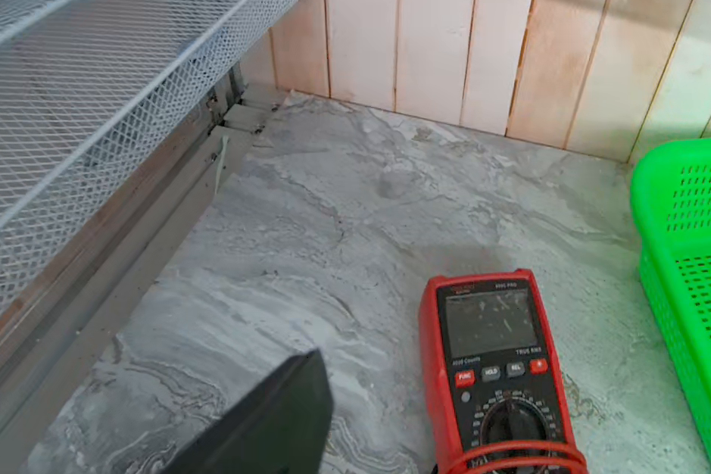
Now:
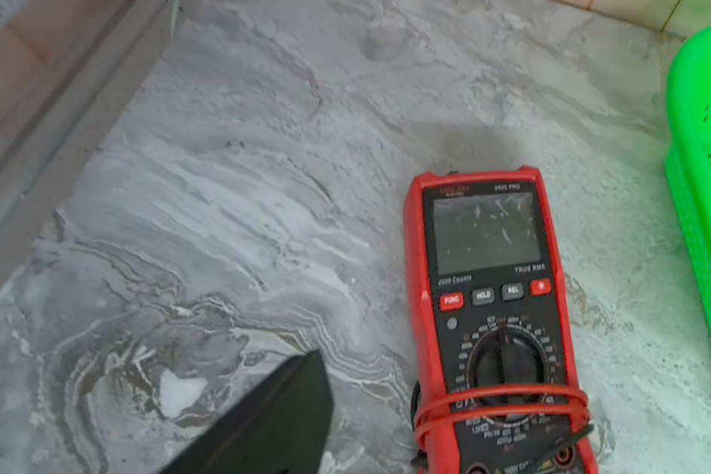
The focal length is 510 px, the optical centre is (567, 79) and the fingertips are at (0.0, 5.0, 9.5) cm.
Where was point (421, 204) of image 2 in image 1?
[435, 299]
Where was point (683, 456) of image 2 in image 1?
out of view
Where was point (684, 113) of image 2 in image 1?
[648, 219]
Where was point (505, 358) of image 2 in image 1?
[512, 425]
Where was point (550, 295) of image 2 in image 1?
[548, 373]
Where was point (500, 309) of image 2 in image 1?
[506, 384]
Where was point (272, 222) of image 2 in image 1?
[301, 338]
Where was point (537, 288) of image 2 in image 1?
[536, 367]
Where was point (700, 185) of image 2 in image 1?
[669, 281]
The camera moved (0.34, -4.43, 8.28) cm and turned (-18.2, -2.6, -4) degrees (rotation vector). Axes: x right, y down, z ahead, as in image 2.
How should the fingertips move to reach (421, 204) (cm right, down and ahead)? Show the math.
In image 1: (435, 299)
Lens distortion: small, but non-square pixels can throw off triangulation
Estimated depth ≈ 27.0 cm
Right of the camera ≈ -7.7 cm
Down from the camera ≈ 6.2 cm
From the fingertips = (right, down, depth) − fingertips = (-7.7, 6.2, 27.0) − (0.0, 5.0, 9.5) = (-7.7, 1.2, 17.5) cm
Would the fingertips close on that exact spot? no
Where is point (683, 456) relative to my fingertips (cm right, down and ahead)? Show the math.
In image 1: out of view, so can't triangulate
Estimated depth ≈ 28.7 cm
Right of the camera ≈ 6.6 cm
Down from the camera ≈ 19.8 cm
From the fingertips = (right, down, depth) − fingertips = (6.6, 19.8, 28.7) − (0.0, 5.0, 9.5) = (6.6, 14.8, 19.2) cm
Would the fingertips close on that exact spot? no
